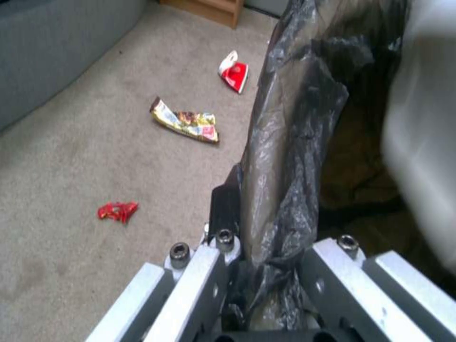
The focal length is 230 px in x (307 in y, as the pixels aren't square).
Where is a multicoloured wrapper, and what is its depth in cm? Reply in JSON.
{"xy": [194, 125], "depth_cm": 65.2}
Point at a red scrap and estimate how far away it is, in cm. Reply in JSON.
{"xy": [119, 212], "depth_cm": 47.3}
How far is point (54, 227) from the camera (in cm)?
42.4
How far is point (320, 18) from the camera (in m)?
0.129
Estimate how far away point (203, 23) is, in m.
1.085
